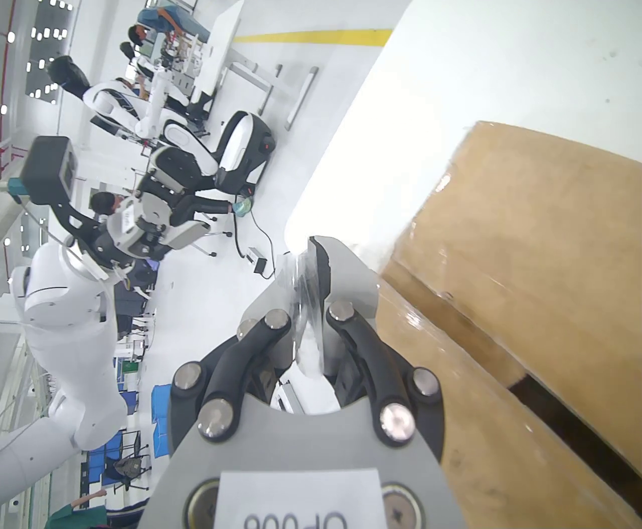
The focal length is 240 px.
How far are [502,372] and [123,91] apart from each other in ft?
6.928

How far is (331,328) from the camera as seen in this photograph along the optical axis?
0.083m

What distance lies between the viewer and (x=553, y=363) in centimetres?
10.7

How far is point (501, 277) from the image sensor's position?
0.132 metres

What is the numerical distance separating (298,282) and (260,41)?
348.1cm

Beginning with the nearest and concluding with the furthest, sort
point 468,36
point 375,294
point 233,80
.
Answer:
point 375,294 < point 468,36 < point 233,80

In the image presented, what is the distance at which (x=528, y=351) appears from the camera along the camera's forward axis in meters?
0.116

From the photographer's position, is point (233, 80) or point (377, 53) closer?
point (377, 53)

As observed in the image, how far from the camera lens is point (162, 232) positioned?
0.805 feet

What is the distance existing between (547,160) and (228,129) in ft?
7.296

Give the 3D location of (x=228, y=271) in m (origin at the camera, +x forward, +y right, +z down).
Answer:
(2.342, -0.816, 0.179)

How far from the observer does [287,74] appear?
2.029 m

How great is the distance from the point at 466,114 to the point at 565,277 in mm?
299

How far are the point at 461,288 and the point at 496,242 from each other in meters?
0.034

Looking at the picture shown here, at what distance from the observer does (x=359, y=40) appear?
4.713 feet

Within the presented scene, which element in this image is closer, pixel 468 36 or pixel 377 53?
pixel 468 36

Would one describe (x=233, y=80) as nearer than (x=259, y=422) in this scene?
No

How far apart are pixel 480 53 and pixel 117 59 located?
258.77 inches

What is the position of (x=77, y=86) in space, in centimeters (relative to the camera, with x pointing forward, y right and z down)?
(130.2, -139.9, -99.5)

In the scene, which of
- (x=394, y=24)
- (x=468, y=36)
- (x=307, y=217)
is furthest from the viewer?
(x=394, y=24)

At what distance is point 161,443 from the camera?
2778 millimetres

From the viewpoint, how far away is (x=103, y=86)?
1326mm

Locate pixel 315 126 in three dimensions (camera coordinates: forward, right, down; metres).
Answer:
(1.653, 0.020, -0.879)
